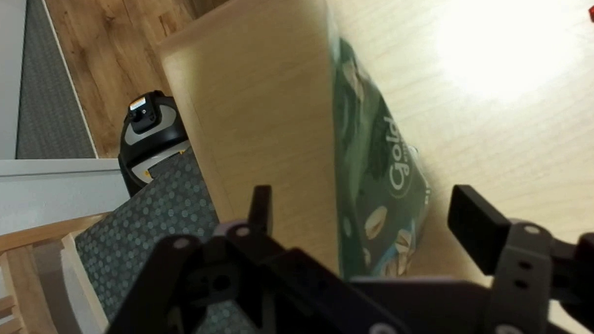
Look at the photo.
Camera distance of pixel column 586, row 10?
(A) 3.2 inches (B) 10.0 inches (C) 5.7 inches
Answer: (B) 10.0 inches
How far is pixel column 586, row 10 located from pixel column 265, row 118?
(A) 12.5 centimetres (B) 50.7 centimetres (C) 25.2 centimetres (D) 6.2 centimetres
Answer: (C) 25.2 centimetres
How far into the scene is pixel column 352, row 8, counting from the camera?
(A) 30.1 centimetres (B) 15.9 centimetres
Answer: (A) 30.1 centimetres
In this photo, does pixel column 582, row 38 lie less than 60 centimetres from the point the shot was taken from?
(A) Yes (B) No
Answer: (A) Yes
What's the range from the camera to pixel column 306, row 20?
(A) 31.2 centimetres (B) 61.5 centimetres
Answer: (A) 31.2 centimetres
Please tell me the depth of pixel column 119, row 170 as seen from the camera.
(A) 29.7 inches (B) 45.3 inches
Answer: (B) 45.3 inches
